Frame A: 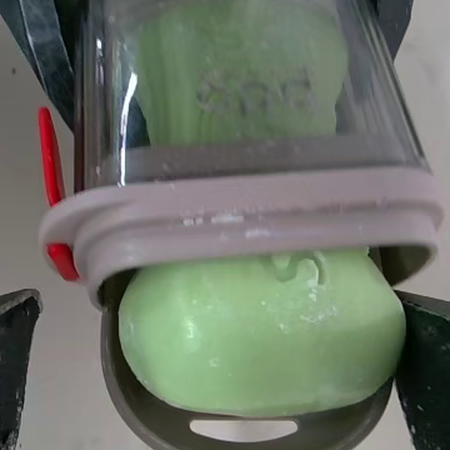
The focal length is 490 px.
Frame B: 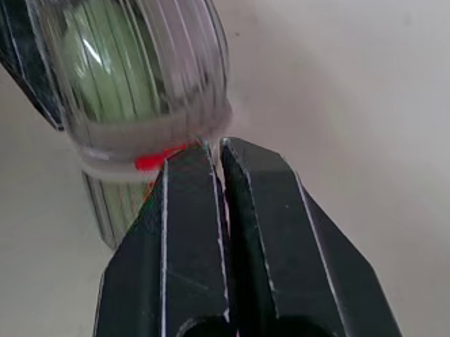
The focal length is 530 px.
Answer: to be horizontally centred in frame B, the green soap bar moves right.
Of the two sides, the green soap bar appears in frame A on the right.
